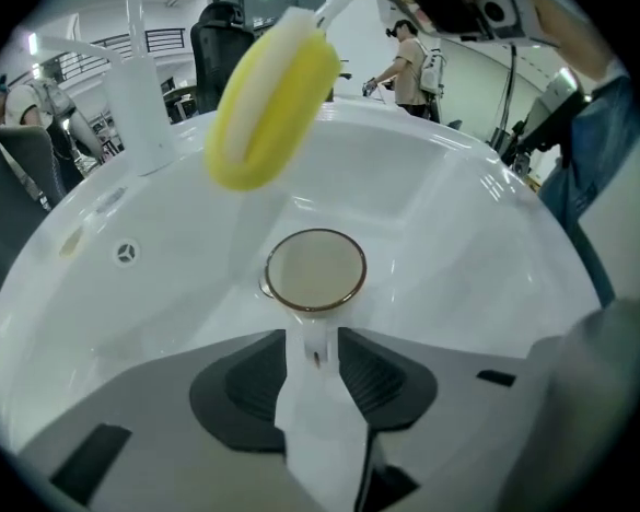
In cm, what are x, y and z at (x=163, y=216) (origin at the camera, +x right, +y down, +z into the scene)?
(-15.4, -3.9, 12.1)

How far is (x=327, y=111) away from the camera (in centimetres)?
22.1

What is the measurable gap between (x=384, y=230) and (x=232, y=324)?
0.948 ft

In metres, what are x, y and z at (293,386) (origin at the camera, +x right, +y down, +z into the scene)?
(-0.029, 0.153, 0.161)

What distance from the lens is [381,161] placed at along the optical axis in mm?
244

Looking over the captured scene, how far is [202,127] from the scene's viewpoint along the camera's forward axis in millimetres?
180

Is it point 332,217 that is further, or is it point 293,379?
point 332,217

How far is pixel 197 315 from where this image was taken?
173mm

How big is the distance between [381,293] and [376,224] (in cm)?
13.3

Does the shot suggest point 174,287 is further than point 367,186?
No

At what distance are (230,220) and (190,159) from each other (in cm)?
9.2

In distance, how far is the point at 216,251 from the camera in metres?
0.191

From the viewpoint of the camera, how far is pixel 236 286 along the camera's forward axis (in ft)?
0.730

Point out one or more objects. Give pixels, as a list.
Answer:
- brush [269, 113]
- cup [315, 269]

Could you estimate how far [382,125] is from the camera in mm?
215

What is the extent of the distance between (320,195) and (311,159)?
6.7 cm

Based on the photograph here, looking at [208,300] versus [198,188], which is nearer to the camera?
[198,188]

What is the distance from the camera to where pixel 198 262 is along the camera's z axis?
6.70 inches
